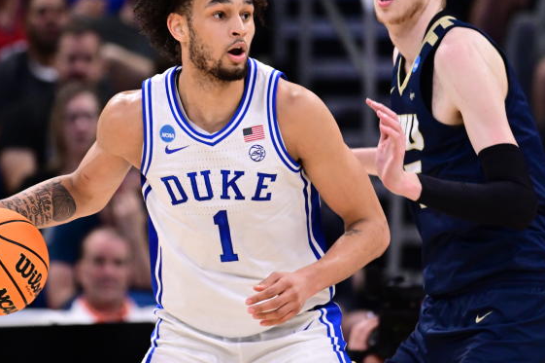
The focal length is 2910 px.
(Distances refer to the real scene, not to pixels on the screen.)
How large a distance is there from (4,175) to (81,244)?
107cm

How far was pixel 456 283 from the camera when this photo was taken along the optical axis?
903 centimetres

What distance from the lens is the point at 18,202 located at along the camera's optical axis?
945 centimetres

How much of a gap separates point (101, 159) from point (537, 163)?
55.4 inches

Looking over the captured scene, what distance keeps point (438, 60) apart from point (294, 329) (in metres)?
0.94

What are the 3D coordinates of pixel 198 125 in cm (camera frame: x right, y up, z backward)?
(-23, 18, -912)

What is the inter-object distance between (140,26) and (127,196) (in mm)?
7649

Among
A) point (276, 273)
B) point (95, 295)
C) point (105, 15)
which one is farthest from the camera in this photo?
point (105, 15)

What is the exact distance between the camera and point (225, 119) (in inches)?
359

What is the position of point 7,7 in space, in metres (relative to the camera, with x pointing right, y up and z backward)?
(-1.83, 1.20, -20.07)

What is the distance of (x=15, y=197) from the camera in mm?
9517

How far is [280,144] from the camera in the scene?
895 centimetres

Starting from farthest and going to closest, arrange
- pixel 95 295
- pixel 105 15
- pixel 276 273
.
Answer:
pixel 105 15, pixel 95 295, pixel 276 273

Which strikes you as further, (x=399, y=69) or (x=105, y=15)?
(x=105, y=15)

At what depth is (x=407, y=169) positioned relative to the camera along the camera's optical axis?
9343 millimetres

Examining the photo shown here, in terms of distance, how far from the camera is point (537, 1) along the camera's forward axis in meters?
20.1

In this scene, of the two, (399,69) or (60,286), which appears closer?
(399,69)

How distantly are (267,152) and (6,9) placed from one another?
11343 millimetres

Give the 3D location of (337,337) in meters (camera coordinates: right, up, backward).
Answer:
(0.20, -0.48, -9.09)

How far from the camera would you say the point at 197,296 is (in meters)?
8.96

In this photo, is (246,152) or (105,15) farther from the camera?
(105,15)

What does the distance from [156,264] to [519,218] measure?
131 cm

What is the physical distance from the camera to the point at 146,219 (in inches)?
687
